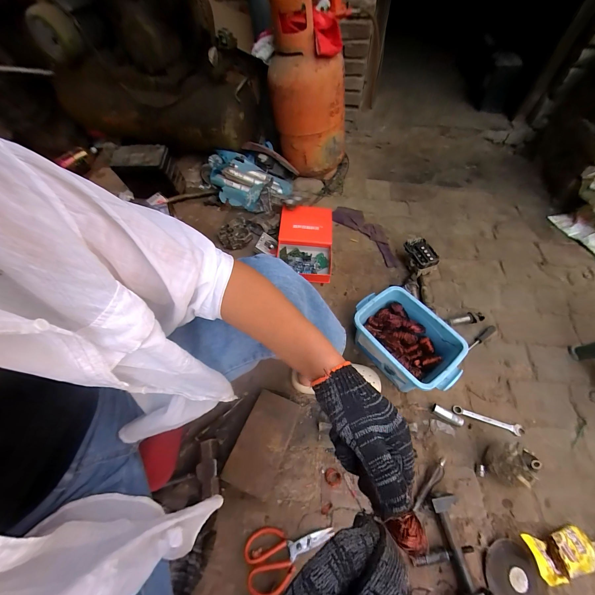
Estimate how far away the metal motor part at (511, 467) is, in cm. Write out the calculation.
Edges: (482, 463), (542, 463)
Physical span across the view ≈ 14.4 cm
Apparent span = 542 - 482 = 60 px
Focal length ≈ 260 px
Depth = focal length * physical span / apparent span = 260 * 14.4 / 60 = 62.4 cm
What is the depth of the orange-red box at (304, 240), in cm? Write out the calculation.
Edges: (311, 206), (311, 282)
Physical span across the view ≈ 31.2 cm
Apparent span = 282 - 206 = 76 px
Depth = focal length * physical span / apparent span = 260 * 31.2 / 76 = 106.7 cm
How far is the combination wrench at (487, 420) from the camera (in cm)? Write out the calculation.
Edges: (452, 406), (524, 432)
Physical span across the view ≈ 21.1 cm
Apparent span = sqrt((524 - 452)^2 + (432 - 406)^2) = 77 px
Depth = focal length * physical span / apparent span = 260 * 21.1 / 77 = 71.2 cm
